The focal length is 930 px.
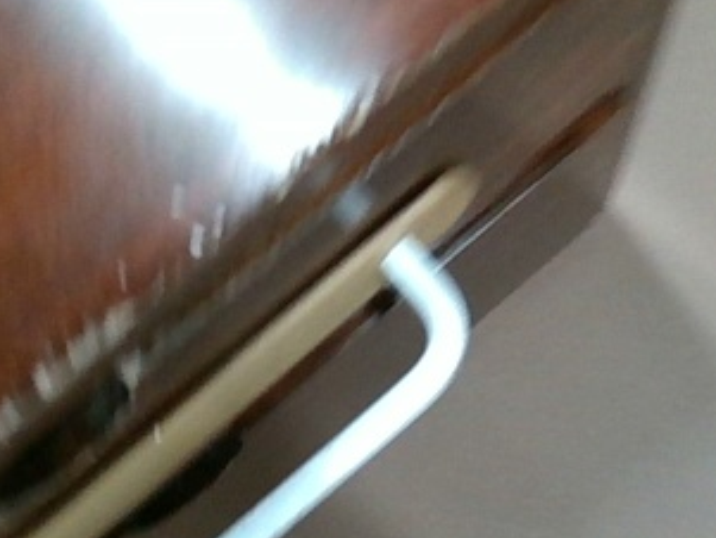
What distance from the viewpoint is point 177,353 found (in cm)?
17.6

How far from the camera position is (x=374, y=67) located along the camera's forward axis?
0.162 m

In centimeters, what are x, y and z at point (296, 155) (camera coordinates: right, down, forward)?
(-1.0, -1.9, 16.0)

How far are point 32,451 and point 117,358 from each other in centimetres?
2.4

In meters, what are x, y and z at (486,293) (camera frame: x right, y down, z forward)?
(0.046, 0.009, 0.329)

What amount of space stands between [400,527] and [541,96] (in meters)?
0.192

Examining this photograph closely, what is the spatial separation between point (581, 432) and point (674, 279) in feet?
0.228

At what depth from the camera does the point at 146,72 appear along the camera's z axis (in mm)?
167

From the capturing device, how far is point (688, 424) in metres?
0.338

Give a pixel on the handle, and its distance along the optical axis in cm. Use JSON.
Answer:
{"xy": [298, 498], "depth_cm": 20.1}

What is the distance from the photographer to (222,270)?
0.164 metres

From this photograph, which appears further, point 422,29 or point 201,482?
point 201,482

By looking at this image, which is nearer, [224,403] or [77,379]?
[77,379]

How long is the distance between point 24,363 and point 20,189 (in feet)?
0.102

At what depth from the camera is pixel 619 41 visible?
21.9cm

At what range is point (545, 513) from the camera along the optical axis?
0.336 meters

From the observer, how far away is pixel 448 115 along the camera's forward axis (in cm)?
18.1

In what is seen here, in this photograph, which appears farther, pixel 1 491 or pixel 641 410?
pixel 641 410
